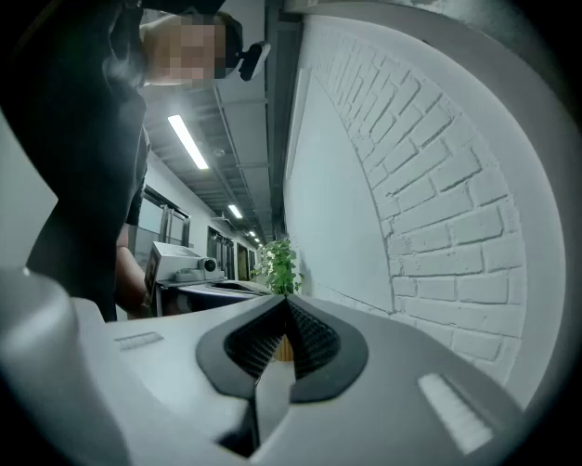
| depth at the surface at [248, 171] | 275.6 centimeters |
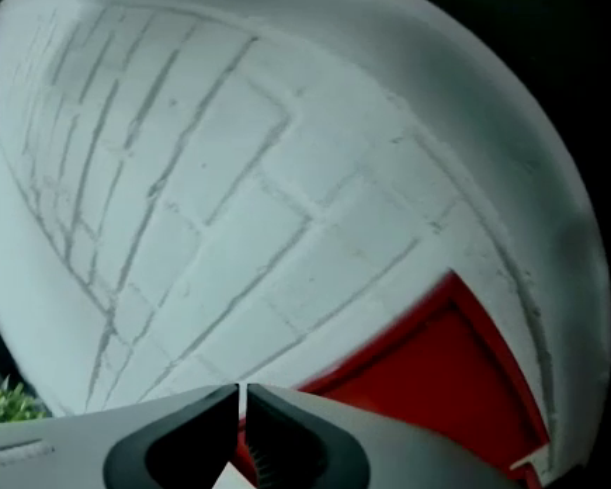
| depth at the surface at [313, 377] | 19.2 centimeters |
